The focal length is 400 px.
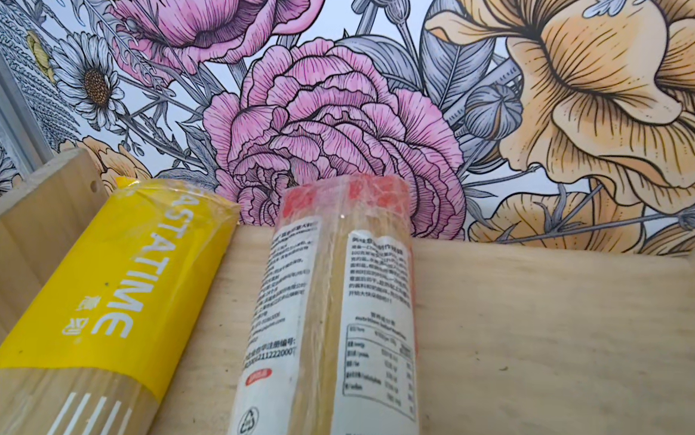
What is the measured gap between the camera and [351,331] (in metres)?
0.156

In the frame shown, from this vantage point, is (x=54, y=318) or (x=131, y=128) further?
(x=131, y=128)

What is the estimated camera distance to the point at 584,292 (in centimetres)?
21.9

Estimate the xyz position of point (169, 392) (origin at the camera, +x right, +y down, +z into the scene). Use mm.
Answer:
(-83, 77, 177)

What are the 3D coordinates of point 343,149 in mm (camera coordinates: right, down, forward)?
(-6, -69, 465)

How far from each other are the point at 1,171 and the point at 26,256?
0.533 meters

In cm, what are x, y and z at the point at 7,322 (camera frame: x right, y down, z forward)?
(-18.1, 5.2, 20.3)

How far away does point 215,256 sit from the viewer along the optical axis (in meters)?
0.234

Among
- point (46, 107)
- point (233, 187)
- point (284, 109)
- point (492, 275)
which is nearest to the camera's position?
point (492, 275)

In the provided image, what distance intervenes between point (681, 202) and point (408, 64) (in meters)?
0.272

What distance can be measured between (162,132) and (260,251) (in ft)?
1.220

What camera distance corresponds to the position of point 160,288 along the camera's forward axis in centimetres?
19.0

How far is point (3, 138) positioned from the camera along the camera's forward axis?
0.601 metres

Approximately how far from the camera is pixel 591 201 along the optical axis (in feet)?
1.311

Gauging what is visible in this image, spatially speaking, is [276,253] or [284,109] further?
[284,109]

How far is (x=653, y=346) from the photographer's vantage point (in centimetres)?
19.2

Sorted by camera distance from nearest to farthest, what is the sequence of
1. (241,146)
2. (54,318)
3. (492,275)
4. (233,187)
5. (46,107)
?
(54,318), (492,275), (241,146), (233,187), (46,107)

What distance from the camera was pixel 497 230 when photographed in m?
0.450

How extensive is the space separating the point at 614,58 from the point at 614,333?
23.4 cm

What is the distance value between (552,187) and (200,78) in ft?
1.315

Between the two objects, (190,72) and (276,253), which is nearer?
(276,253)

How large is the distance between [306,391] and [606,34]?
345 mm

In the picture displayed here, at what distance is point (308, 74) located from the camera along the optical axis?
432mm
